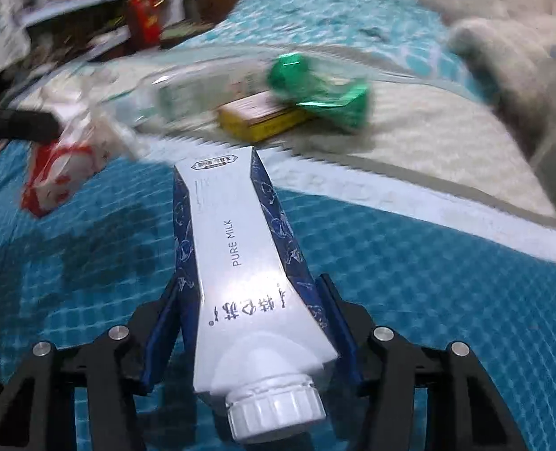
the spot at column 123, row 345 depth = 6.4 cm.
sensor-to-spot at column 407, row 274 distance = 14.6 cm.
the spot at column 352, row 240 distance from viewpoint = 16.3 cm.
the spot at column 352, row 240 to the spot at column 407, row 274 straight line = 4.0 cm.
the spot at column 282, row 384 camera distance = 6.5 cm.
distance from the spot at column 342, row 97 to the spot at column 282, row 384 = 22.2 cm.
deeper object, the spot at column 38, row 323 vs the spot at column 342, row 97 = The spot at column 342, row 97.
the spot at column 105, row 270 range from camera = 14.5 cm.
